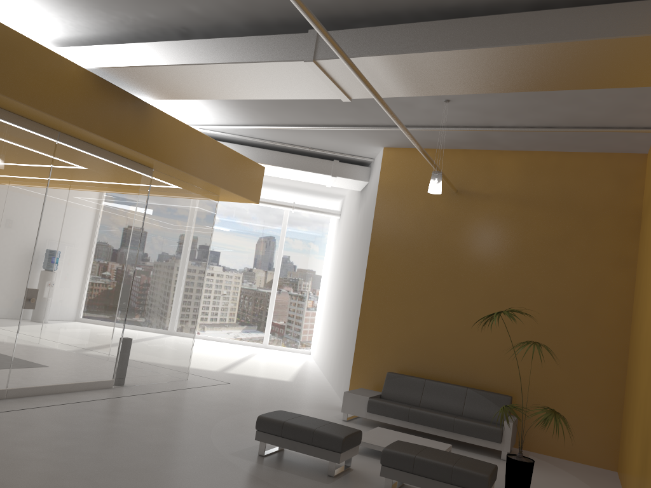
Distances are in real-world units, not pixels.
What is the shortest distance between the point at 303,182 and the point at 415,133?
5.46 m

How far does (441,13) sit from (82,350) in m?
6.16

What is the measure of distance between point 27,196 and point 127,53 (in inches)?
81.4

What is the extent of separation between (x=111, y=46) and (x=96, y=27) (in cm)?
28

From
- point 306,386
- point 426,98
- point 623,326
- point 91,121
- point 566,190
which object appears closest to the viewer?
point 91,121

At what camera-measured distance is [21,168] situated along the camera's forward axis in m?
6.59

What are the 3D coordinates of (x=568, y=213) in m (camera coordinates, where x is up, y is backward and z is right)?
(0.46, -8.47, 3.64)

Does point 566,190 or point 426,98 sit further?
point 566,190

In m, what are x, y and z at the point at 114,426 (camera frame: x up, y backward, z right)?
(-2.01, -6.22, -2.33)

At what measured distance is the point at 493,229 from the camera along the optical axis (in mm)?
8879

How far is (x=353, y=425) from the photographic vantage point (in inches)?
320

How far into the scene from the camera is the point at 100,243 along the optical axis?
7.76 m

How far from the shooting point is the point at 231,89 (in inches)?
266

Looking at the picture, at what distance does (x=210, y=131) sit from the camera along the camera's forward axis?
10.4 metres

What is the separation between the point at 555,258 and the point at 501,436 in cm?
278

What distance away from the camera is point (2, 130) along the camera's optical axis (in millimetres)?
6332

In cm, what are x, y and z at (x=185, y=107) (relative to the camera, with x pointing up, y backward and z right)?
(225, -927, -230)

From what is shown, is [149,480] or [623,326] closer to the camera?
[149,480]

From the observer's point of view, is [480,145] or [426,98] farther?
[480,145]

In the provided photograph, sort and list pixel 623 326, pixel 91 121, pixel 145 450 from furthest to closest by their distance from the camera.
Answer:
pixel 623 326 → pixel 91 121 → pixel 145 450

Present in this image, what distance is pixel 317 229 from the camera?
17759mm

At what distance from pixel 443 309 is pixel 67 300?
5.51 metres

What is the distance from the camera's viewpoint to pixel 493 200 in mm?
8947
